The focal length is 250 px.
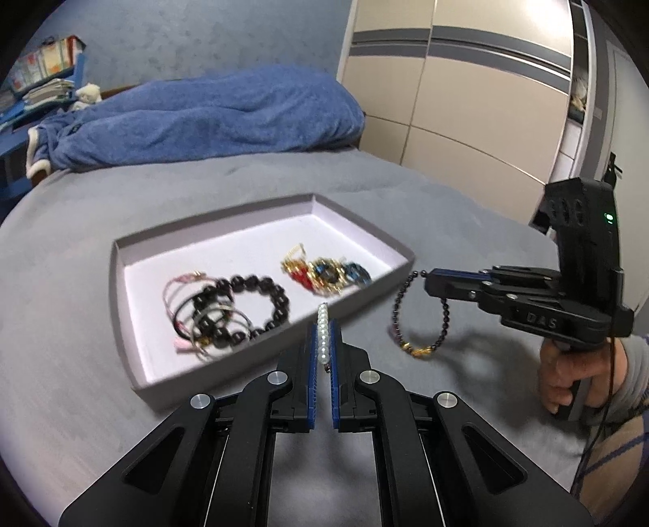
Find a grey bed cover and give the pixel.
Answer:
(61, 251)

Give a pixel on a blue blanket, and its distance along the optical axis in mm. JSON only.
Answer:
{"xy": [203, 118], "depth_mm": 679}

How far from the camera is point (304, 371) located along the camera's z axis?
0.08 metres

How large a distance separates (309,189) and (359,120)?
64.6 centimetres

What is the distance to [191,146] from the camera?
27.14 inches

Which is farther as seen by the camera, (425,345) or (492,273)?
(425,345)

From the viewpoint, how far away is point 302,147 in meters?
0.86

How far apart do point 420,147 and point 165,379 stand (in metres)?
1.59

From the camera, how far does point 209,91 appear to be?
0.76 m

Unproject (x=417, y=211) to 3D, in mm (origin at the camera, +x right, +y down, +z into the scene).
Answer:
(198, -121, 501)

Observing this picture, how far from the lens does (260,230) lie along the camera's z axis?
1.057ft

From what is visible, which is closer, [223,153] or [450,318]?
[450,318]

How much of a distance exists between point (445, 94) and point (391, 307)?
144.2 centimetres

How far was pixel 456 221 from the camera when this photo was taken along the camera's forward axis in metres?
0.50

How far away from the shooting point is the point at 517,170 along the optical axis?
0.88 m

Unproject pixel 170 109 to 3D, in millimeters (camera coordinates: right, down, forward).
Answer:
(-613, -627, 697)

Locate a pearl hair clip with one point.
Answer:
(323,333)

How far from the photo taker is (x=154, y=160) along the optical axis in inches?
24.71

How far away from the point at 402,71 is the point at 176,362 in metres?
1.82

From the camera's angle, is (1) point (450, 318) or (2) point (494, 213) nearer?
(1) point (450, 318)
